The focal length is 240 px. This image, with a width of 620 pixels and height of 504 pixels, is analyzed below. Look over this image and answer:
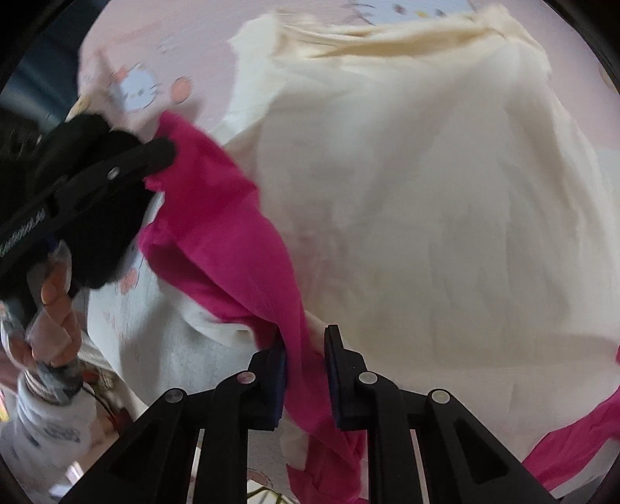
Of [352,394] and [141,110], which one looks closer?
[352,394]

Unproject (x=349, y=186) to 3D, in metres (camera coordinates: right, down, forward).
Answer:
(0.031, -0.058, 0.171)

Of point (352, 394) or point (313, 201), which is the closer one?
point (352, 394)

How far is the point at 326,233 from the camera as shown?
6.66 inches

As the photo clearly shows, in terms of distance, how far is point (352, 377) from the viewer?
77 mm

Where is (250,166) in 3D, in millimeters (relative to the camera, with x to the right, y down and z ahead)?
(-53, -91, 206)

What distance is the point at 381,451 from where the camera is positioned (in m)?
0.042

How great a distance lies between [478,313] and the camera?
0.122 metres

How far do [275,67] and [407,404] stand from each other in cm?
32.8

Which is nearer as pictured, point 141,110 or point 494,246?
point 494,246

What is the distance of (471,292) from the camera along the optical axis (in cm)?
12.6

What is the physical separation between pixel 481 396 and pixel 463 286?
76 mm

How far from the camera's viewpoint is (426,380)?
12.3 centimetres

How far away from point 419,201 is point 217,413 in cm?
16.5

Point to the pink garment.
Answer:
(217, 216)

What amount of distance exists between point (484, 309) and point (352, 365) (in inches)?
4.12

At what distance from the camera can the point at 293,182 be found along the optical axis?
0.619ft

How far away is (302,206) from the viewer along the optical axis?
0.181 meters
